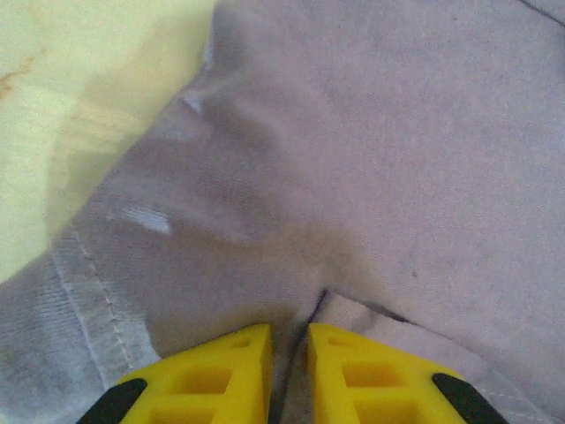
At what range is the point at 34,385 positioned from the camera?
7.4 centimetres

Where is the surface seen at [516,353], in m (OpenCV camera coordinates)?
(0.089, 0.054, 0.130)

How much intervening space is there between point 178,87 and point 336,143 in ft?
0.141

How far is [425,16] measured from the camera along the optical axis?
0.102 metres

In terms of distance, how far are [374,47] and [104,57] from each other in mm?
69

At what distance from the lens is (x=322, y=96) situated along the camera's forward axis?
3.65 inches

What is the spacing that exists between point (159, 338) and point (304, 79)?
7.3 centimetres

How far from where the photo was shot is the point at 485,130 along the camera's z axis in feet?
0.373

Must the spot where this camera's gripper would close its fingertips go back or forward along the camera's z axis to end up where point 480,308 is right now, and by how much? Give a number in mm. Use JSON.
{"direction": "forward", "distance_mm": 28}

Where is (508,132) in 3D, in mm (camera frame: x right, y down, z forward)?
(77, -27, 117)

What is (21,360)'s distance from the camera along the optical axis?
0.238ft

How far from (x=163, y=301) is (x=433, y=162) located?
0.286ft

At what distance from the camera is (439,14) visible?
0.103 m

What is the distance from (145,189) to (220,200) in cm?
1.7

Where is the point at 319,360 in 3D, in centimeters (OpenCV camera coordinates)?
(0.7, 3.1, 7.1)

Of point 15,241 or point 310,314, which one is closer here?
point 15,241

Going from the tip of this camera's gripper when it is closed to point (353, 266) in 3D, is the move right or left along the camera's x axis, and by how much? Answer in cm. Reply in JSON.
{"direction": "right", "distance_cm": 1.9}

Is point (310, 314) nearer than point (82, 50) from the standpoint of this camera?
No

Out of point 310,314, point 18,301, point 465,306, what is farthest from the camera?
point 465,306

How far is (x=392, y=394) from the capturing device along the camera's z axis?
5.9cm

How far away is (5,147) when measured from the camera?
0.070m

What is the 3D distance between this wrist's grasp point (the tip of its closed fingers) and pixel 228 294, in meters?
0.022

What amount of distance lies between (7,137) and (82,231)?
24 mm

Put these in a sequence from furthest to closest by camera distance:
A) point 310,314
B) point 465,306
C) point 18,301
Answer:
point 465,306 > point 310,314 > point 18,301

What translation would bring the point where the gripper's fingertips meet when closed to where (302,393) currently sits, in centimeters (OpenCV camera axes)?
(0.4, 1.5, 0.1)

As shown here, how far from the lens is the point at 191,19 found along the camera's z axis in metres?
0.080
